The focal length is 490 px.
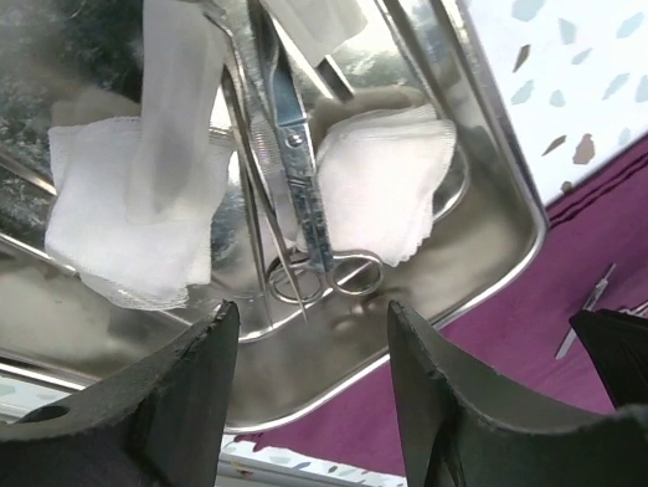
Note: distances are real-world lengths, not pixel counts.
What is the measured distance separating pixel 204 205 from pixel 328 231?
2.03 inches

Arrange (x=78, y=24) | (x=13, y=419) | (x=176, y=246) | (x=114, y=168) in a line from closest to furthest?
1. (x=78, y=24)
2. (x=114, y=168)
3. (x=176, y=246)
4. (x=13, y=419)

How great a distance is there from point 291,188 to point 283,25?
5.6cm

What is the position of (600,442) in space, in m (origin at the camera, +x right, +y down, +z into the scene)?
(0.022, 0.016, 0.038)

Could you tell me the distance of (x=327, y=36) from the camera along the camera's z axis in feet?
0.478

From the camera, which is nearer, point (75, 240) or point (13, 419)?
point (75, 240)

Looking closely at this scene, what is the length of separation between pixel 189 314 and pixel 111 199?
78 mm

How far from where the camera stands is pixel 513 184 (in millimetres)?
160

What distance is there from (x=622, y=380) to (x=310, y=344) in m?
0.214

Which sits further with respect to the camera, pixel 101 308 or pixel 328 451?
pixel 328 451

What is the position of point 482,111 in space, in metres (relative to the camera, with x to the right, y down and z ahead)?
(0.044, -0.037, 0.133)

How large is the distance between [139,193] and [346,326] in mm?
117

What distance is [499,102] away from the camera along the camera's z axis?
0.129 meters

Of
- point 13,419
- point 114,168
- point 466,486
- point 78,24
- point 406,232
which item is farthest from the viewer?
point 13,419

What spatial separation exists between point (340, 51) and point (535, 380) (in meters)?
0.382

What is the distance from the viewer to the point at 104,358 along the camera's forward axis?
184mm

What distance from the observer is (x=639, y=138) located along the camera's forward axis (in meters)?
0.232

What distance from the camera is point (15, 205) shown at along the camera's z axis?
155mm

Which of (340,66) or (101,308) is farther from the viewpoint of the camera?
(101,308)

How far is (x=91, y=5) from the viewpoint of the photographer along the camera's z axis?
0.395 feet

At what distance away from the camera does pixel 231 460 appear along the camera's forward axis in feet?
1.129

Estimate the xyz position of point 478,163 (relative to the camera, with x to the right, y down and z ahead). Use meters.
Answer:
(0.064, -0.033, 0.198)

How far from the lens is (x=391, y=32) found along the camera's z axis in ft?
0.495
